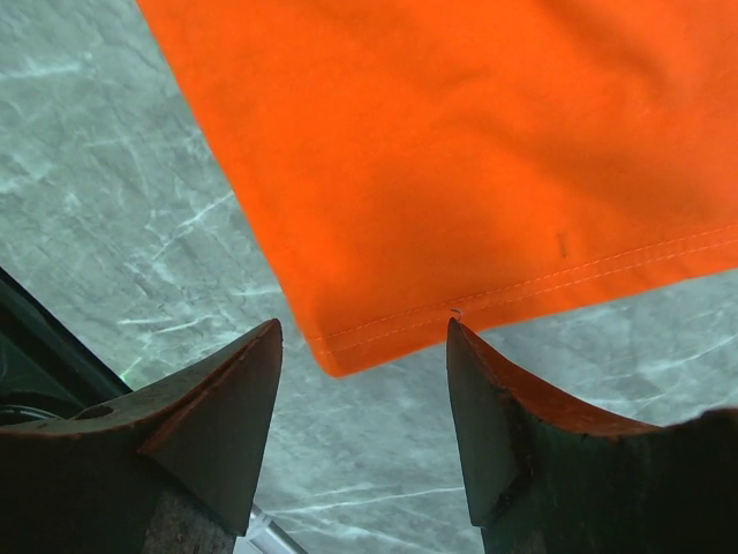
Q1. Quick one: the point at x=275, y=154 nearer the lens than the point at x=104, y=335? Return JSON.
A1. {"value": true}

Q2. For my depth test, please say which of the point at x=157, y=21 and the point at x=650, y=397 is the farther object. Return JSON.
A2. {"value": "point at x=650, y=397"}

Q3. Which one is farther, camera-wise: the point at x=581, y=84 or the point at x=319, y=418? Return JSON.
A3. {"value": "point at x=319, y=418"}

